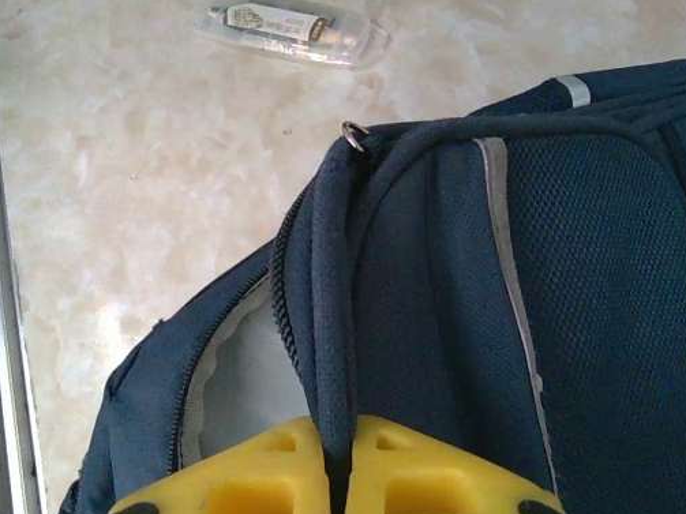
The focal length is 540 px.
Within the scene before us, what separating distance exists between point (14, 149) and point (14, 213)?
0.172 feet

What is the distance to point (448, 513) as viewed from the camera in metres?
0.07

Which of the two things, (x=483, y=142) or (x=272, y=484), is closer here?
(x=272, y=484)

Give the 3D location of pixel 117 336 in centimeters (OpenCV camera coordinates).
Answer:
(-13.3, 4.7, 31.4)

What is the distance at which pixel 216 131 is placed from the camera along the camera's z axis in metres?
0.36

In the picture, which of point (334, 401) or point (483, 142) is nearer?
point (334, 401)

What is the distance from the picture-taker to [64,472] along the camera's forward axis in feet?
0.95

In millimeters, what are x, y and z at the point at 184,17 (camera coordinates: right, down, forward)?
(-121, -184, 400)

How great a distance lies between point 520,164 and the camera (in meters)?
0.15

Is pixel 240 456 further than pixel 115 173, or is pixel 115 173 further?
pixel 115 173

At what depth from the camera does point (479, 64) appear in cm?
36.4

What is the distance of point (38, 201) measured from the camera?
351 mm

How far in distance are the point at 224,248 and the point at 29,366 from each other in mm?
134

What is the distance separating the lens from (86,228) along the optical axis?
0.34 m

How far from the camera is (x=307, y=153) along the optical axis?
34.9 cm

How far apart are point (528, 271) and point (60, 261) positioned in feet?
0.96
